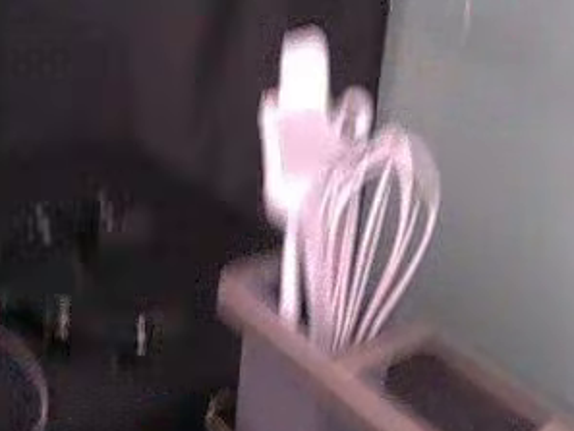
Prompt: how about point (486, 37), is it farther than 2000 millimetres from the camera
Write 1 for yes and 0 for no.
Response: 0

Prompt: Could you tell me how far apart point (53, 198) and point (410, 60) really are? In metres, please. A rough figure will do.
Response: Roughly 0.45 metres.

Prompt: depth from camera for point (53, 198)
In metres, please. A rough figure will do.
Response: Approximately 0.77 metres.

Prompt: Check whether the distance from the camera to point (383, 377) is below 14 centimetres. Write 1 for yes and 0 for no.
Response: 0

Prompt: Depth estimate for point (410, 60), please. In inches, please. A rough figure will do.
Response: Somewhere near 37 inches.

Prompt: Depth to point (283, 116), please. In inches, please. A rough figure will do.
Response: Around 12 inches.

